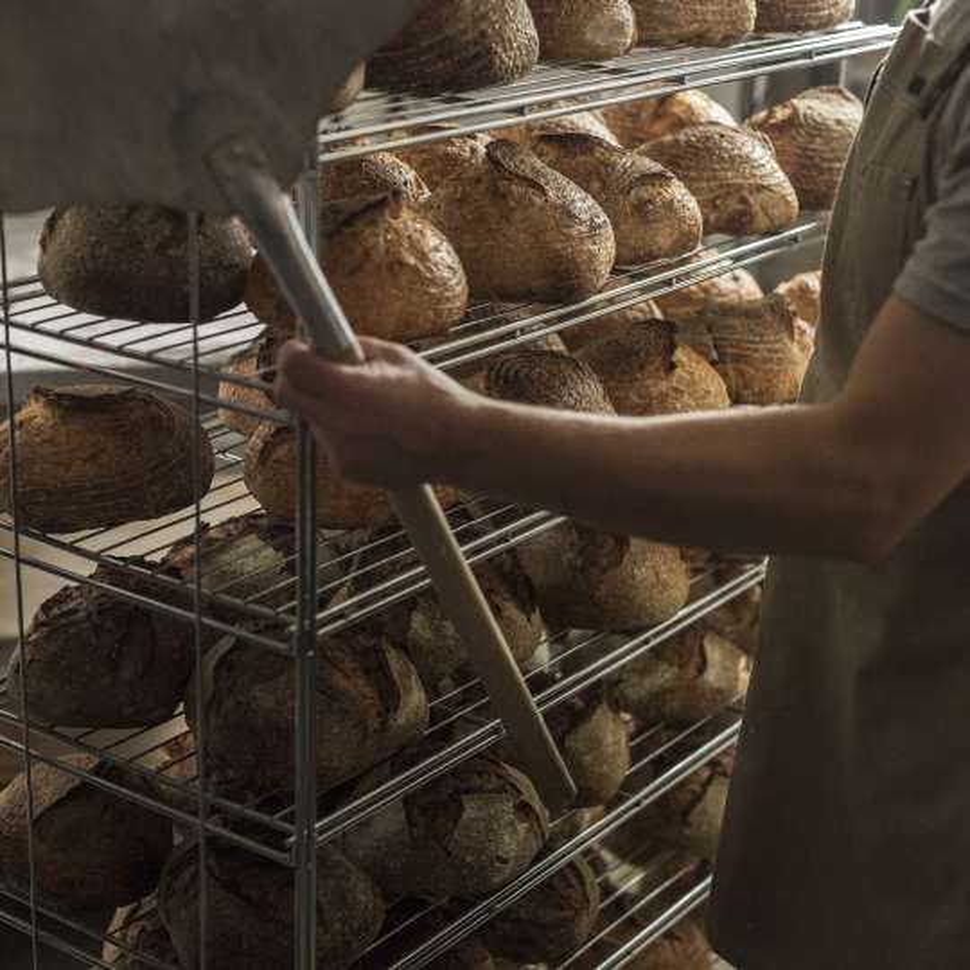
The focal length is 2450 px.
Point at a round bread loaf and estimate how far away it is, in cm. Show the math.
Pixel: (342, 710)
Opposite edges: (189, 724), (424, 696)
Size in the image = √((424 − 189)² + (724 − 696)²) = 237 px
Actual size ≈ 22.0 cm
Distance = focal length × actual size ÷ size in the image = 2450 × 22.0 ÷ 237 = 227.4 cm
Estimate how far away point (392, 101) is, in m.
2.185
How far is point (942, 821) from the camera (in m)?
2.156
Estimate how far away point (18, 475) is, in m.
2.262
